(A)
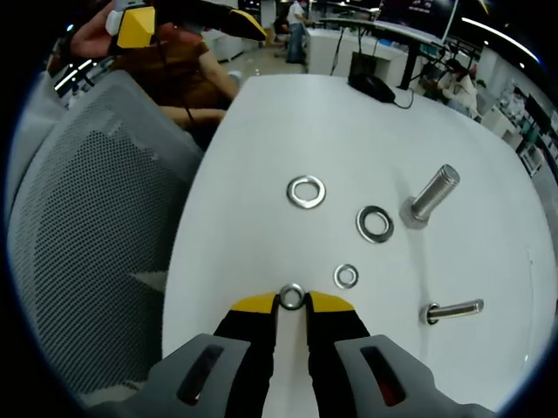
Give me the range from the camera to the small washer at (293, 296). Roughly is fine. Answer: 124 millimeters
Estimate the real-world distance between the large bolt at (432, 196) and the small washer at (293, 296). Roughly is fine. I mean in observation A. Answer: 134 millimeters
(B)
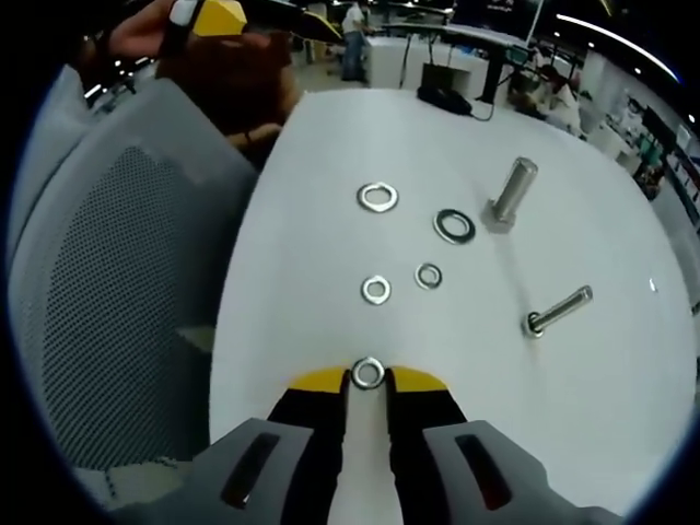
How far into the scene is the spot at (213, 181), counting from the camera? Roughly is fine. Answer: 194 millimeters
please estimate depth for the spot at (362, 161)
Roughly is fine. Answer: 224 millimeters
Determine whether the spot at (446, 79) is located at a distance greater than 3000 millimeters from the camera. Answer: no
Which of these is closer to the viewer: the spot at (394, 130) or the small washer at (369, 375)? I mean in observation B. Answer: the small washer at (369, 375)
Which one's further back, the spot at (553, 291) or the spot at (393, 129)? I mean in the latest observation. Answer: the spot at (393, 129)
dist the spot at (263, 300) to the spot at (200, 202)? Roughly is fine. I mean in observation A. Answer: 119 millimeters
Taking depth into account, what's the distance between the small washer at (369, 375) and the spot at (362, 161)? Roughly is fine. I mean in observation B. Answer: 200 millimeters
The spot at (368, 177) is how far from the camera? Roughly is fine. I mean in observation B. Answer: 210 millimeters
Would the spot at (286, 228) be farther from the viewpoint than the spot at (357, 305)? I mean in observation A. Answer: yes
